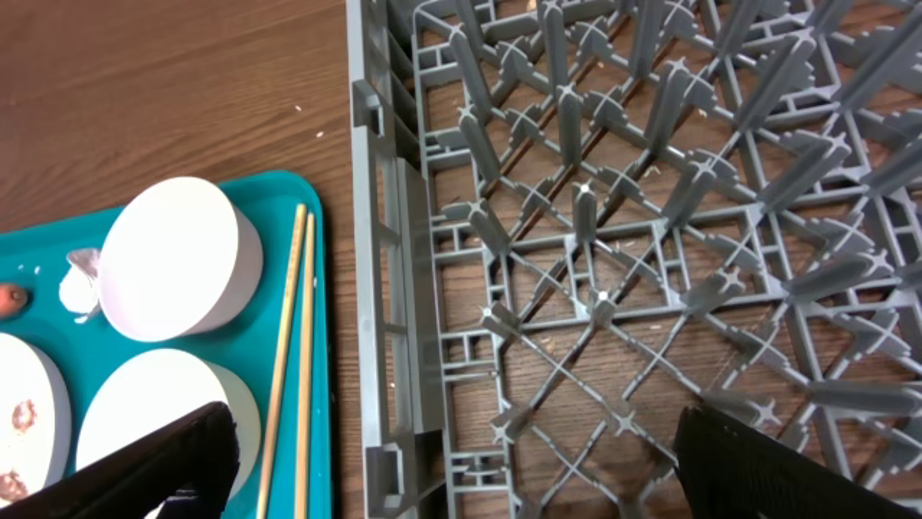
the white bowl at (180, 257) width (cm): 11.7
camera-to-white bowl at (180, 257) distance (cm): 36.3
